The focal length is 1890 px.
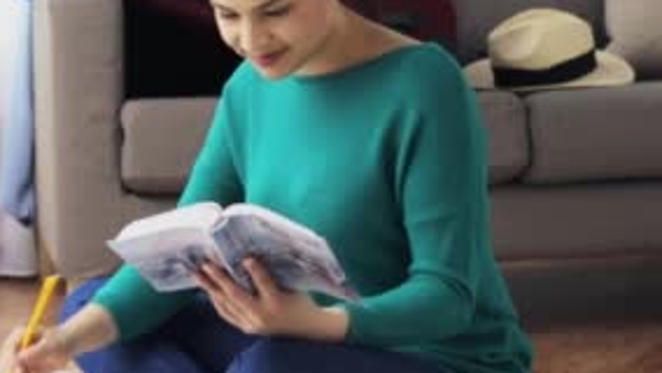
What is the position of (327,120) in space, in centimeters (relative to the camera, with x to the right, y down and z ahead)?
(0, -7, 209)

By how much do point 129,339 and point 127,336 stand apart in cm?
3

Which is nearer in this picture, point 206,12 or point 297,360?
point 297,360

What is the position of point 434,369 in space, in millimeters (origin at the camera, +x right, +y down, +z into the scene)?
(112, 198, 2057)

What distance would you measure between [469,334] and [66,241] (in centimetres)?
135

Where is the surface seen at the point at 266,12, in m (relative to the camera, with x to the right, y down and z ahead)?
(-0.07, -0.18, 1.93)

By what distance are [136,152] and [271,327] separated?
1.44 meters

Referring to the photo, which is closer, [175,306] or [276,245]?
[276,245]

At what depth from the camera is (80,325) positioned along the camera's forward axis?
2.08 meters

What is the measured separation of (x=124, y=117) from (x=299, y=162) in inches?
48.0

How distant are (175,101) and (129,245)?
58.5 inches

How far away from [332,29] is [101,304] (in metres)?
0.40

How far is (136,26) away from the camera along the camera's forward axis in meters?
3.36

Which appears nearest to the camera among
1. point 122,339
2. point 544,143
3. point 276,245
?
point 276,245

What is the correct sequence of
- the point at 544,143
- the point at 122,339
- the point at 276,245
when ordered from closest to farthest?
the point at 276,245 → the point at 122,339 → the point at 544,143

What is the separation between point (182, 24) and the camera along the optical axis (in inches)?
133

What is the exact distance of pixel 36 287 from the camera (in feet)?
12.9

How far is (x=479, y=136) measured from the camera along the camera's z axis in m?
2.04

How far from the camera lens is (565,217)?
10.8 feet

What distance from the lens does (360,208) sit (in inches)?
80.9

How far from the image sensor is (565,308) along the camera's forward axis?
3586 millimetres

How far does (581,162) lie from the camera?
129 inches
